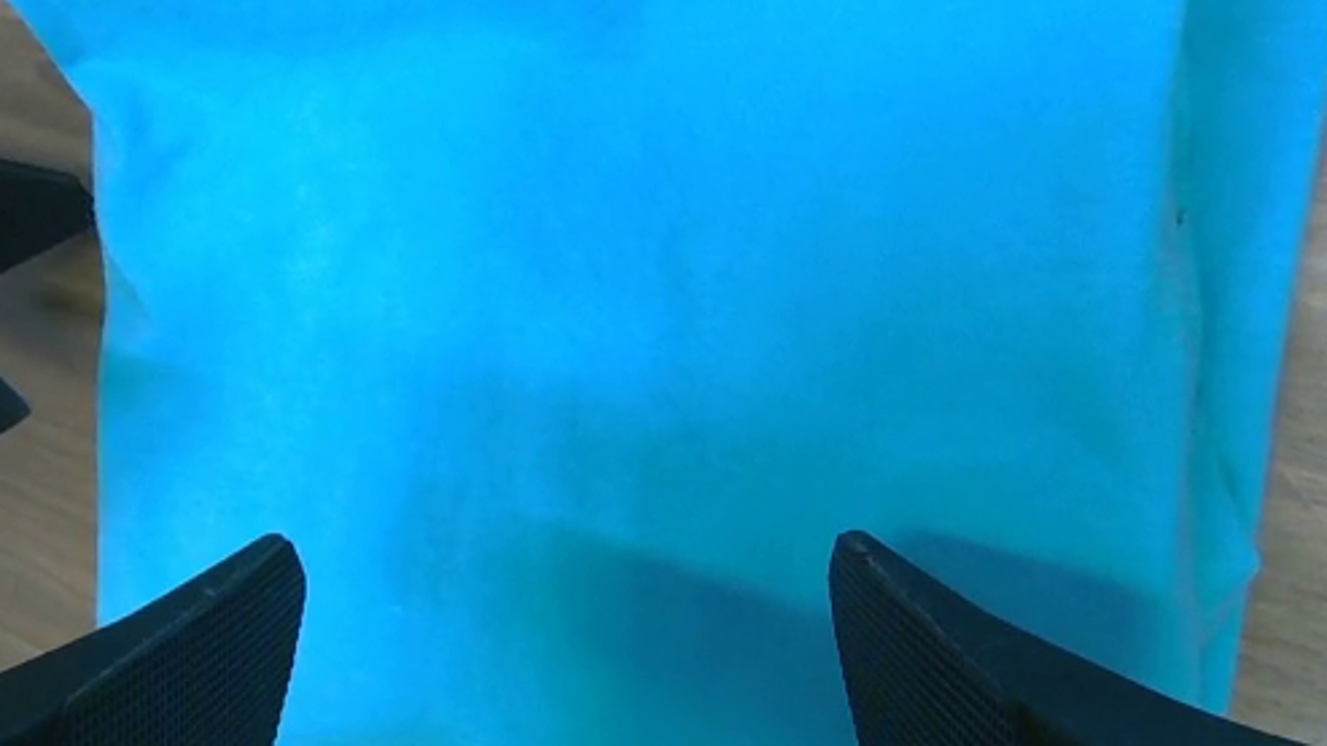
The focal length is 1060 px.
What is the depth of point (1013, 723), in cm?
8.3
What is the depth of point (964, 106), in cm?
14.5
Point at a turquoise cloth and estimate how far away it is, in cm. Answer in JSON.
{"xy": [652, 176], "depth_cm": 17.4}
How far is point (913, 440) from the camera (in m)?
0.151
